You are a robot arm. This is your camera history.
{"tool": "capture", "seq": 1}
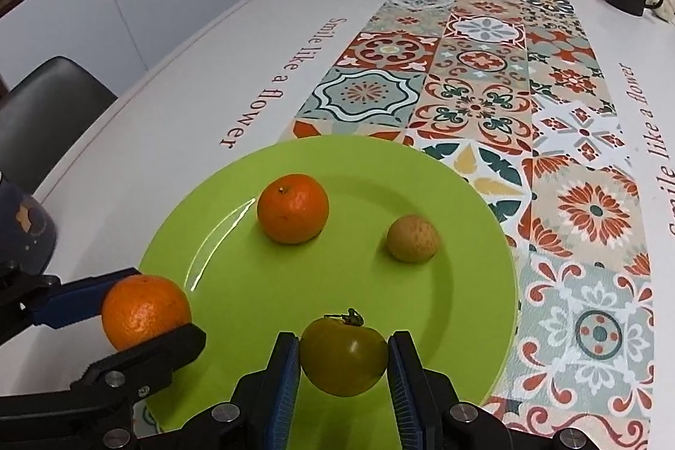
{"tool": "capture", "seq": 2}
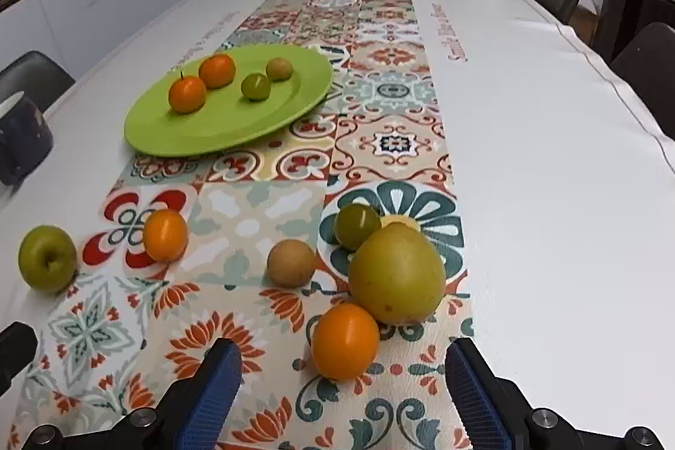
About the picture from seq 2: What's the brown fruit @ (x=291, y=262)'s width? Probably around 2.6 cm.
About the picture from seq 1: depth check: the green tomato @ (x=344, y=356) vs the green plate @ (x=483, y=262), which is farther Farther: the green plate
